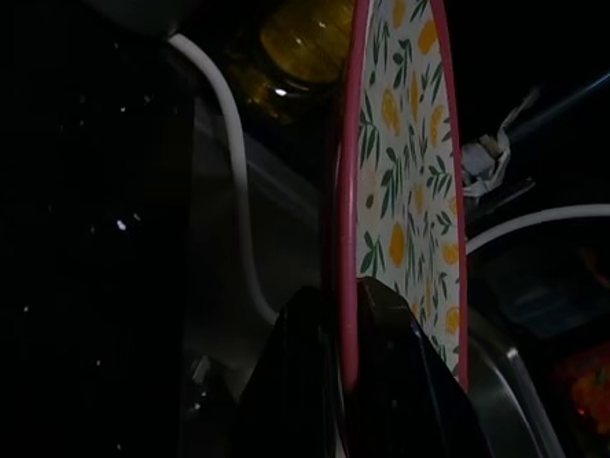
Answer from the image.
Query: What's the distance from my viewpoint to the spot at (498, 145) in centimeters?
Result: about 49.2 cm
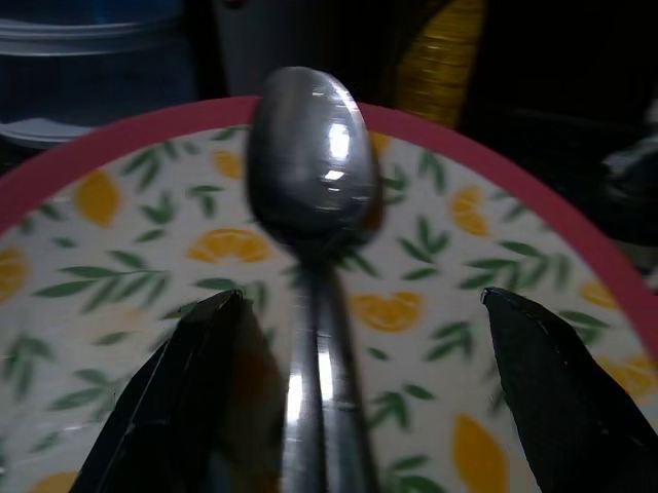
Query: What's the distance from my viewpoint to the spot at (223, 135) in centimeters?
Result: about 15.1 cm
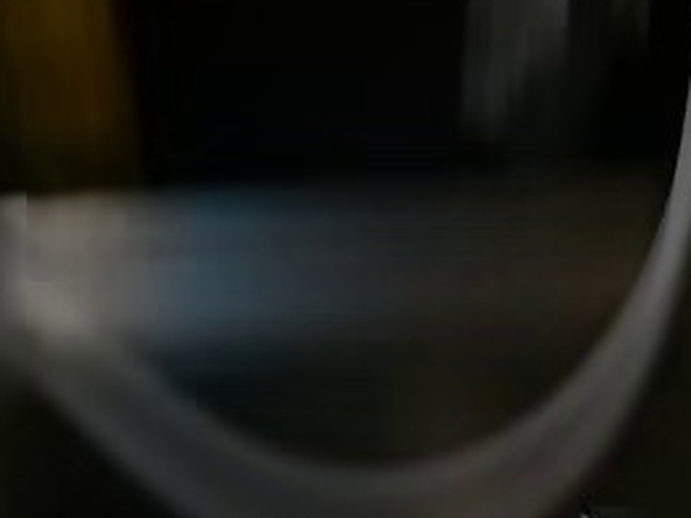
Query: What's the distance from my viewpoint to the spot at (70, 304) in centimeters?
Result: about 37.4 cm
